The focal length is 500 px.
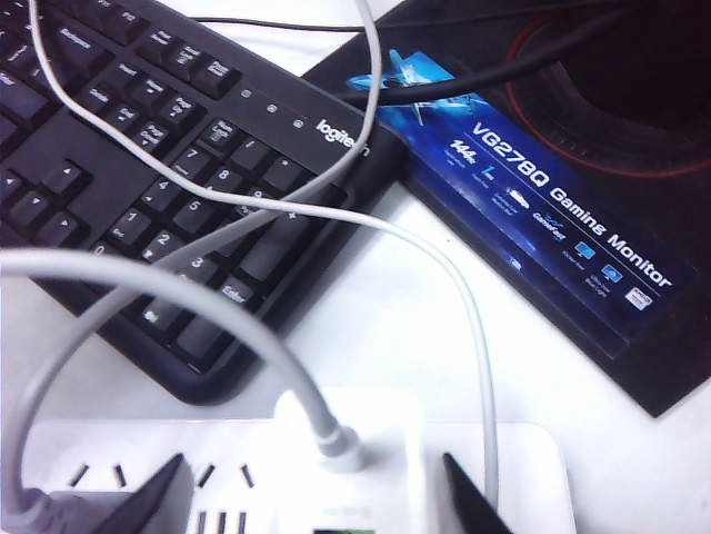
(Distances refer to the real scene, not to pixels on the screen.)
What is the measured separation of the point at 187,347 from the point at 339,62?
176 millimetres

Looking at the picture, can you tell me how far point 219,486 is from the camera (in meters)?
0.165

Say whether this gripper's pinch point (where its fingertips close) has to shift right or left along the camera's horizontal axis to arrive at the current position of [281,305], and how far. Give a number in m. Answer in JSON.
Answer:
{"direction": "left", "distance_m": 0.024}

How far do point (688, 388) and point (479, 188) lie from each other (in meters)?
0.119

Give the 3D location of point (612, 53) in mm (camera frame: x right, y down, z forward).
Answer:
(117, -98, 236)

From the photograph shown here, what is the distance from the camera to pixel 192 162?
0.228 metres

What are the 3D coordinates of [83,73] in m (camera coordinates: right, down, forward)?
(-0.138, -0.095, 0.251)

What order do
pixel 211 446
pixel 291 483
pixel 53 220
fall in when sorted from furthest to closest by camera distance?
pixel 53 220
pixel 211 446
pixel 291 483

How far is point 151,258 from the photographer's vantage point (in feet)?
0.696

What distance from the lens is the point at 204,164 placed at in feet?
0.743

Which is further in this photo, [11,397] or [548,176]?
[548,176]

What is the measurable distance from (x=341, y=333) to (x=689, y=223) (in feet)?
0.541

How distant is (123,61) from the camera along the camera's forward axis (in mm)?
253

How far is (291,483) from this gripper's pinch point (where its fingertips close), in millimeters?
10

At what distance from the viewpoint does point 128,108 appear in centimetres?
24.2

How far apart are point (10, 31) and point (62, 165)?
0.333 feet

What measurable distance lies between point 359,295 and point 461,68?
0.142 metres

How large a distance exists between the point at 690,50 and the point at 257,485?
0.799 feet

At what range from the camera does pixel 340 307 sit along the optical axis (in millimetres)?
225

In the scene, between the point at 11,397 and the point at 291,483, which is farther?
the point at 11,397

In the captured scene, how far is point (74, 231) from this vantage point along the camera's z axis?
0.220 metres

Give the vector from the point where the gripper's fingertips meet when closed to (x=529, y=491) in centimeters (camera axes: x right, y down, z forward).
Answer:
(6.3, 3.6, 6.9)

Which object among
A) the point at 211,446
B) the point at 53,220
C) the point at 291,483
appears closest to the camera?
the point at 291,483

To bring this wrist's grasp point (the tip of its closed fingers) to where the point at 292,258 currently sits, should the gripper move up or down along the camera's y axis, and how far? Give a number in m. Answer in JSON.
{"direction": "up", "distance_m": 0.040}

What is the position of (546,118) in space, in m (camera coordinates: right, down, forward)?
(0.093, -0.074, 0.257)

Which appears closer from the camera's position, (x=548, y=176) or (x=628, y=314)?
(x=628, y=314)

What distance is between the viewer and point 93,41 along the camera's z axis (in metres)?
0.259
